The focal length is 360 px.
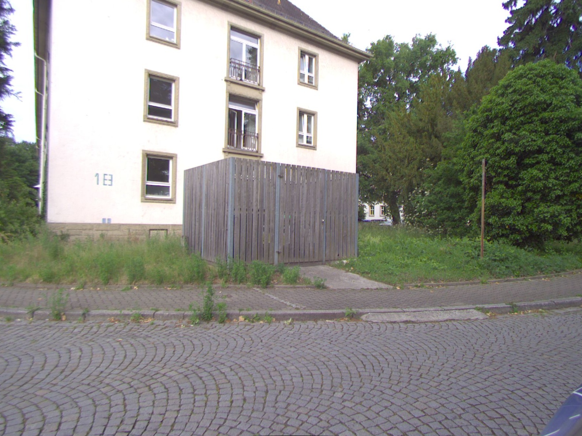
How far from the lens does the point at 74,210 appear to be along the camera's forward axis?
48.0 feet

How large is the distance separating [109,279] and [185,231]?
3.50 metres

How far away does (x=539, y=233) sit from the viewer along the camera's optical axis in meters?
12.7

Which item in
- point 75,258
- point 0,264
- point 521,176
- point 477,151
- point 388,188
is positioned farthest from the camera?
point 388,188

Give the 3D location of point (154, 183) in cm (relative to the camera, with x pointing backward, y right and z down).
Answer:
(-1656, -627, -151)

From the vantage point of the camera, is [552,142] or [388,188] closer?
[552,142]

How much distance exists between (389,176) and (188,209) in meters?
16.5

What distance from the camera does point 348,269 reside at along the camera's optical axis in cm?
914

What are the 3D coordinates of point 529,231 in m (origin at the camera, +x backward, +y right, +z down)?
(-12.28, 8.14, 0.45)

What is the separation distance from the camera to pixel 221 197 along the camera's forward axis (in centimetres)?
862

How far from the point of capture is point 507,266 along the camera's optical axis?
9.50 meters

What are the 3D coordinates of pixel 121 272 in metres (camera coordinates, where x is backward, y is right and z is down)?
(-7.70, -3.59, 1.12)

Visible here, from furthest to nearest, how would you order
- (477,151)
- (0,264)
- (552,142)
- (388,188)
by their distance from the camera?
(388,188) > (477,151) > (552,142) > (0,264)

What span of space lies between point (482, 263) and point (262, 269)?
5.69m

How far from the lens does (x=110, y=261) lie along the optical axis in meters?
7.57

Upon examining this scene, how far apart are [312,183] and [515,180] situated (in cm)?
786

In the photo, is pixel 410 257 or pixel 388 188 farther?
pixel 388 188

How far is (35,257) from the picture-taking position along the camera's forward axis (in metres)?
8.85

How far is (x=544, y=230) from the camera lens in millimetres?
12080

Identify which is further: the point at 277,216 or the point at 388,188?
the point at 388,188

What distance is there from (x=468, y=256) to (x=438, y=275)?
4.40 ft

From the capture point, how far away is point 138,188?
16.0 meters

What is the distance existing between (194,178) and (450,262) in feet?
23.4
